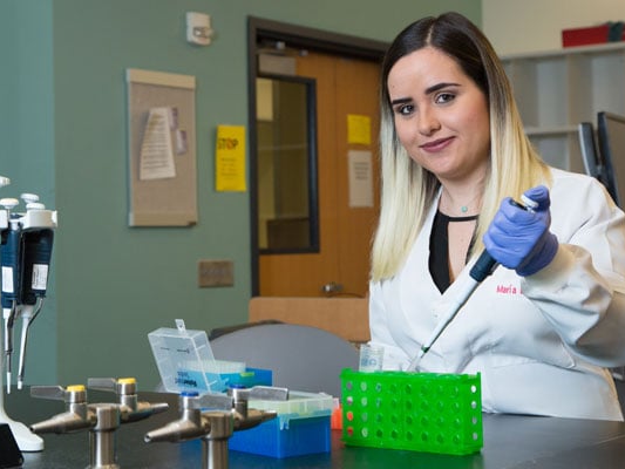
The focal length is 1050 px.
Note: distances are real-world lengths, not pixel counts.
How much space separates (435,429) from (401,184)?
853 millimetres

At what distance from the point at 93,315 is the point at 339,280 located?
59.7 inches

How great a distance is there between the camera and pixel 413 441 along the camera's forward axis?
1273mm

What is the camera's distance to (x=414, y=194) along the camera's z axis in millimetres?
2037

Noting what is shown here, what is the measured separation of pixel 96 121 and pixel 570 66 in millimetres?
2921

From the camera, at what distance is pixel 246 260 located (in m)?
4.19

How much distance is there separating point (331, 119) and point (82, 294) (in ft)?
5.60

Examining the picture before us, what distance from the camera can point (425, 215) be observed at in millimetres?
2038

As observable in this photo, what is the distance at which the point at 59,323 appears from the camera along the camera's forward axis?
3472mm

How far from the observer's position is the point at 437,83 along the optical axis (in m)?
1.85

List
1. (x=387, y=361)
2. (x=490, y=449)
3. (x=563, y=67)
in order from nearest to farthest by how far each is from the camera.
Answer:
1. (x=490, y=449)
2. (x=387, y=361)
3. (x=563, y=67)

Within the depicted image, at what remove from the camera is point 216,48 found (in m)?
4.07

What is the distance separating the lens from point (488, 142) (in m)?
1.88

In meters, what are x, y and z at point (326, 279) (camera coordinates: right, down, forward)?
(0.06, 0.20, 4.76)

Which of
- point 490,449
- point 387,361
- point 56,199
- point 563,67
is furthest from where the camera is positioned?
point 563,67

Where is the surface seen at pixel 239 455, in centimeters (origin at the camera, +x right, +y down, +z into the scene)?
(-9, 27, 126)

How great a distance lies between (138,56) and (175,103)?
0.74ft

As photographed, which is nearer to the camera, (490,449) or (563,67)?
(490,449)

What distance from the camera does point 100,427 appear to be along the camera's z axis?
1.10 metres

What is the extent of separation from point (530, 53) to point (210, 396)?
4.79 m

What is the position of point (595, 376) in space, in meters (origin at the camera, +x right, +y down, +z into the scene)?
(0.48, 0.24, 1.81)

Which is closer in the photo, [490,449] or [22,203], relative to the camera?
[490,449]

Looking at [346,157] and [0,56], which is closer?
[0,56]
